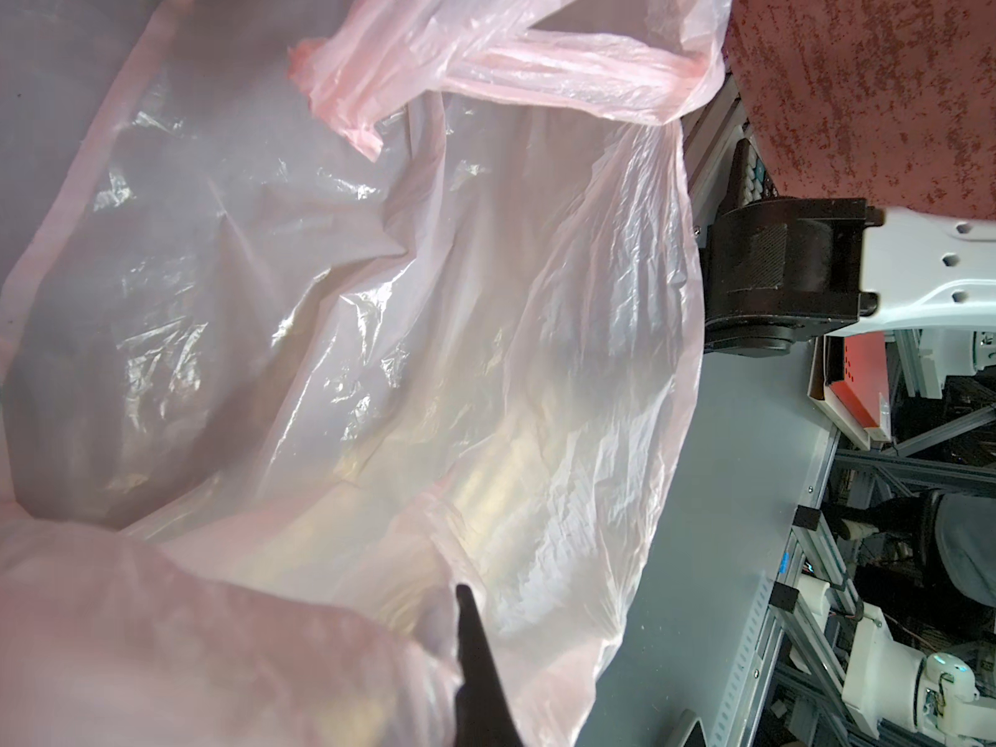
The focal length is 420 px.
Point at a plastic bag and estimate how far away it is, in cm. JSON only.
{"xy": [350, 375], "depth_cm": 21.5}
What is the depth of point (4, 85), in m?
0.16
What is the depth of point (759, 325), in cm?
24.9
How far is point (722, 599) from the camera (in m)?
0.48
